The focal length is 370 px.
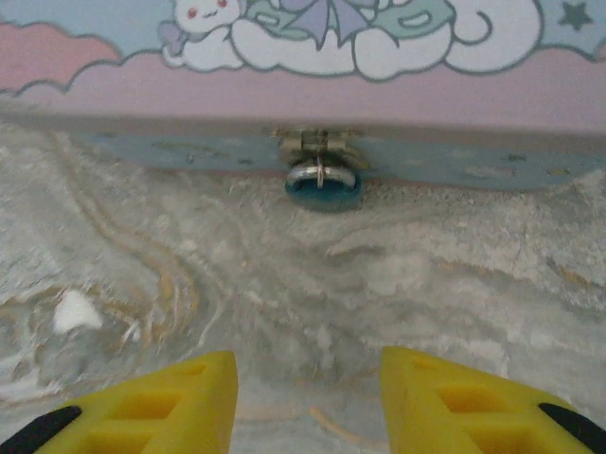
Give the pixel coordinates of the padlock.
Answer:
[323, 189]

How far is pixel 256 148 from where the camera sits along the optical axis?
0.099 metres

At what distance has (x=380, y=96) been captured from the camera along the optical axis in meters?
0.071

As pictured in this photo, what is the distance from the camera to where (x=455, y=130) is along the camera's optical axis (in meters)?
0.071

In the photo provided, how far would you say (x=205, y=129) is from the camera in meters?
0.083

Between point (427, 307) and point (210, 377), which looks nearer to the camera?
point (210, 377)

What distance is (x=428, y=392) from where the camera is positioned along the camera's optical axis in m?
0.068

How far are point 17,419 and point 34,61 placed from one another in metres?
0.152

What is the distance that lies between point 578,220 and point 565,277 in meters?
0.021

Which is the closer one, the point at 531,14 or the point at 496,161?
the point at 531,14

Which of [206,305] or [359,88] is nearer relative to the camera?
[359,88]

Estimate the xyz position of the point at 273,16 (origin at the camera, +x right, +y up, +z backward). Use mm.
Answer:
(-6, 43, -75)

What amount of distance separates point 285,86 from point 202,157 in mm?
57

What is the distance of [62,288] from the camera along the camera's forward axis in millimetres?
156

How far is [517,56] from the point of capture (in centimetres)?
6.9

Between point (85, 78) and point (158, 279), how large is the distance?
9.2 centimetres

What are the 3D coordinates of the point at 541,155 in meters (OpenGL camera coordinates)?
(0.057, 0.017, -0.088)

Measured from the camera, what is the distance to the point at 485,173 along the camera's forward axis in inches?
4.34
